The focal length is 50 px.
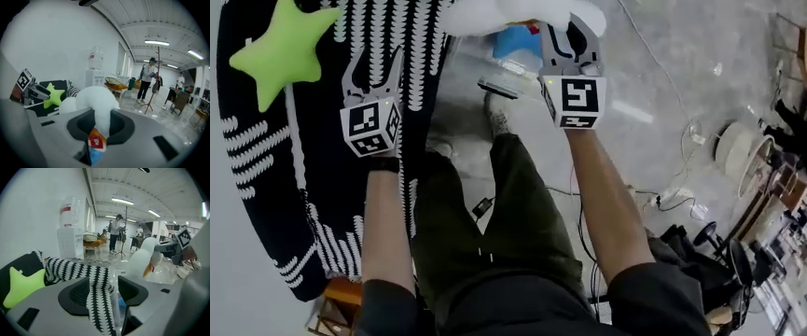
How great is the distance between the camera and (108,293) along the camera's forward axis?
338 millimetres

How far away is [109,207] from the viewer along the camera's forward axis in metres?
3.514

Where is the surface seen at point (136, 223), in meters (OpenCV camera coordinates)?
(3.581, -3.159, 5.013)

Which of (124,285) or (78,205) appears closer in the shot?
(124,285)

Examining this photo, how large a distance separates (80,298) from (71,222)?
857 millimetres

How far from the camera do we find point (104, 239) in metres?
4.056

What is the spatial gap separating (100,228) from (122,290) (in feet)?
19.232

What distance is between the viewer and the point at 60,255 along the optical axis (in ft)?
2.221

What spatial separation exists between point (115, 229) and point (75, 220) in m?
1.541

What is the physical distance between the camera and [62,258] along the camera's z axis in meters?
0.402

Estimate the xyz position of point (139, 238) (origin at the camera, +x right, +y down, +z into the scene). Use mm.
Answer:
(1651, -646, 2249)

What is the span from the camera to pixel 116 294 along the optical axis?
16.93 inches

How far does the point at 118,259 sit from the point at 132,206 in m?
4.059

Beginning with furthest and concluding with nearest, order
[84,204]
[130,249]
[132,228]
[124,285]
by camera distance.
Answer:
[132,228] > [130,249] > [84,204] > [124,285]

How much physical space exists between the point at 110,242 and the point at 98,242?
1179 millimetres

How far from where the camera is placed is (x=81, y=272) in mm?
346

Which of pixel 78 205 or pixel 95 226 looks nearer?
pixel 78 205

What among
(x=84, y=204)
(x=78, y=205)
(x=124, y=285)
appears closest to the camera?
(x=124, y=285)

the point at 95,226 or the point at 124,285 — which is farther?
the point at 95,226

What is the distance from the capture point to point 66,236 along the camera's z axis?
60.4cm

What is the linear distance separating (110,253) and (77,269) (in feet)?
5.998

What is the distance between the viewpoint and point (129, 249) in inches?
115.98

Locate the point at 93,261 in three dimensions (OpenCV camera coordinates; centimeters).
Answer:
(-8.5, 7.5, 39.0)
